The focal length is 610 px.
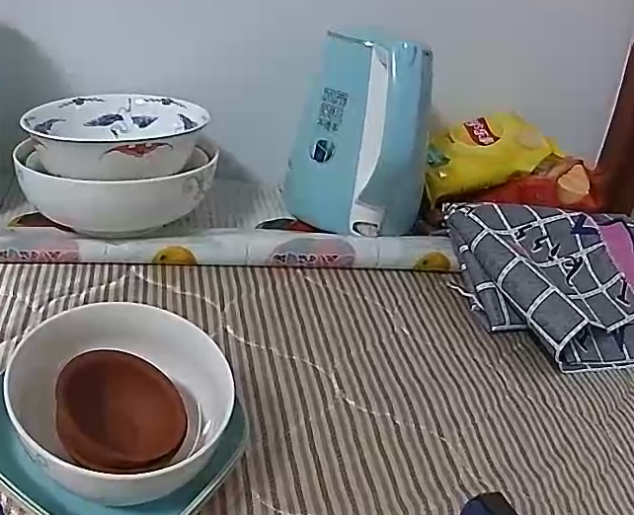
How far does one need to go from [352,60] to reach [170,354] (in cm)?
34.4

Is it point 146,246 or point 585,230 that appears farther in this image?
point 585,230

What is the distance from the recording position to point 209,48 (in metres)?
0.631

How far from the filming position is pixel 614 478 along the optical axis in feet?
1.335

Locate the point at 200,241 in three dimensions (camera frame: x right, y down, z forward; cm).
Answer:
(-10.1, -1.5, 52.7)

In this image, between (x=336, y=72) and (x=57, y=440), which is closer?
(x=57, y=440)

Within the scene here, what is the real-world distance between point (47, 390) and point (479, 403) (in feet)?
1.026

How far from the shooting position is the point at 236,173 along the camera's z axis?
28.09 inches

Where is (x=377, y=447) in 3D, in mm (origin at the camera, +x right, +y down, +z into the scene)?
(43, 126, 394)

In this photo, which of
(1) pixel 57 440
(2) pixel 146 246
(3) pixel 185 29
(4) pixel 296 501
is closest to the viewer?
(1) pixel 57 440

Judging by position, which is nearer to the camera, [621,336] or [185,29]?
[621,336]

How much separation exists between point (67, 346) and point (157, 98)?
14.70 inches

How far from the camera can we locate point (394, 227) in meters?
0.611

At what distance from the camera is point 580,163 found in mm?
652

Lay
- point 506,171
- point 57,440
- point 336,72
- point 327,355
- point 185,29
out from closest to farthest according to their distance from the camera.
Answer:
point 57,440
point 327,355
point 336,72
point 185,29
point 506,171

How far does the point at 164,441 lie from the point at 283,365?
158 mm

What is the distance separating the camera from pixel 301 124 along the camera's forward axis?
23.73 inches

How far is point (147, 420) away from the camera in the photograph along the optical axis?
304 mm

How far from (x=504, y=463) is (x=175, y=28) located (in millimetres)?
526

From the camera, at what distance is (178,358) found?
13.26 inches

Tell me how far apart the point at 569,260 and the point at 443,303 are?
14.7 centimetres

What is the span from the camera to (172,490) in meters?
0.284

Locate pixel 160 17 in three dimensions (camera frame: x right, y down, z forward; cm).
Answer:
(-15.8, -26.1, 60.0)
